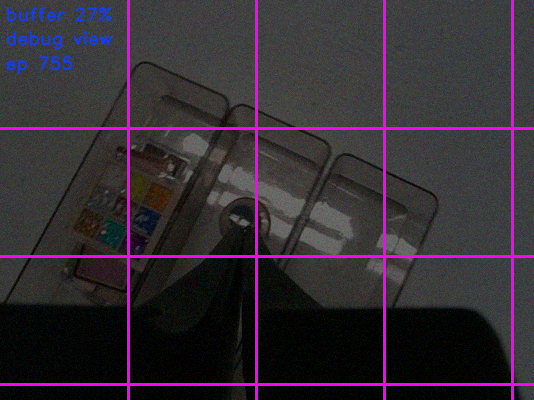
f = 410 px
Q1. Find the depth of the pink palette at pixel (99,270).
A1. 0.299m

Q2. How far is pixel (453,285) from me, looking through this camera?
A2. 0.331m

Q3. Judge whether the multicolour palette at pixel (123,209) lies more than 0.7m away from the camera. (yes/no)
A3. no

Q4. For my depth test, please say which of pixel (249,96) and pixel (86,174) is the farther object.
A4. pixel (249,96)

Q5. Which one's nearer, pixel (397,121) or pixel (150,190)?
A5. pixel (150,190)

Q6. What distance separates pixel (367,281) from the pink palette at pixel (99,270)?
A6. 0.206m

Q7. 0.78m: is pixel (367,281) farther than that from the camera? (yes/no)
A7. no

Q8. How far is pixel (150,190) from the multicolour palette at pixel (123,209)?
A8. 0.023m

